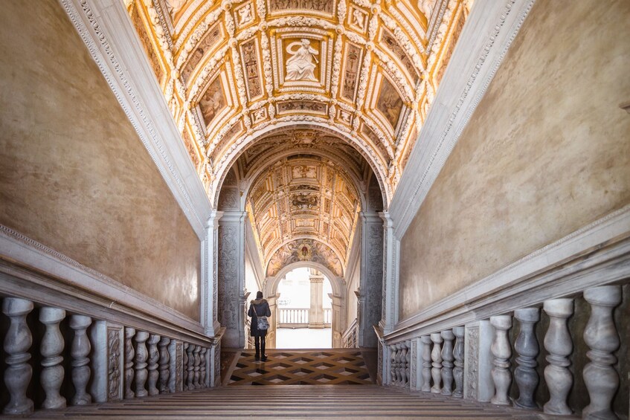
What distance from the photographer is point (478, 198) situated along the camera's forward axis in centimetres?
414

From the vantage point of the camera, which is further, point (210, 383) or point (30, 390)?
point (210, 383)

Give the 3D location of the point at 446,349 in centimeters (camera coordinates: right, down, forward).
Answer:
(120, 126, 420)

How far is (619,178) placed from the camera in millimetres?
2289

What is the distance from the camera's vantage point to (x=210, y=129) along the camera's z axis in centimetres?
771

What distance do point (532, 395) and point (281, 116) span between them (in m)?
7.13

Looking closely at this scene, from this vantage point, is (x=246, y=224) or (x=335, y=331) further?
(x=335, y=331)

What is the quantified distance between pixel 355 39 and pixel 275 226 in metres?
14.7

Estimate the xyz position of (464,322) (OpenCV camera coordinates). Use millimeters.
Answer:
(1197, 899, 3695)

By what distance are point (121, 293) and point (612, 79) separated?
13.3ft

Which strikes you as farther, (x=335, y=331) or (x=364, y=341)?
(x=335, y=331)

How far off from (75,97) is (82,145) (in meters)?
0.36

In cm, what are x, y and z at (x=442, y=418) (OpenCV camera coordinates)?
(69, 112, 248)

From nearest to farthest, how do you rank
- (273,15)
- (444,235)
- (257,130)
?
(444,235)
(273,15)
(257,130)

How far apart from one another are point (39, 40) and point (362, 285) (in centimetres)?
1103

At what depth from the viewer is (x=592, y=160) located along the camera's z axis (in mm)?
2490

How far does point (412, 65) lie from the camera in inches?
236

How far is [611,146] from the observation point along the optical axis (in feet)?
7.73

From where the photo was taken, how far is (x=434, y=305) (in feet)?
18.3

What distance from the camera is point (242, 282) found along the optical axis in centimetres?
1340

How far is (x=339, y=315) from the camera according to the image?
2316cm

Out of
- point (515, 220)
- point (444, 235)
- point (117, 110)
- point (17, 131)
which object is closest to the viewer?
point (17, 131)

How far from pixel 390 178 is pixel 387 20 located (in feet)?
11.5
